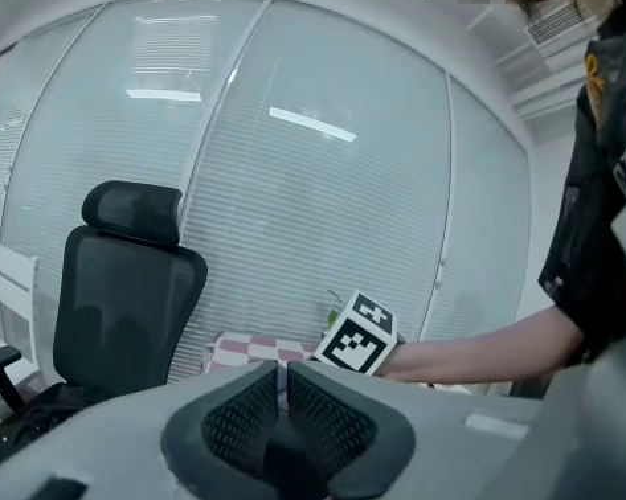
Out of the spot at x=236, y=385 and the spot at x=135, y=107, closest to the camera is the spot at x=236, y=385.
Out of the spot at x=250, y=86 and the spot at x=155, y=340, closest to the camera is the spot at x=155, y=340.
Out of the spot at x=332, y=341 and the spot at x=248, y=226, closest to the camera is the spot at x=332, y=341.
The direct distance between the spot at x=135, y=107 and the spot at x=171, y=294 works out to 76.1 centimetres.
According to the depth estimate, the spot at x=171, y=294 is 45.4 centimetres from the camera.
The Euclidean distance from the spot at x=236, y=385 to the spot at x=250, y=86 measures 95.4 centimetres.
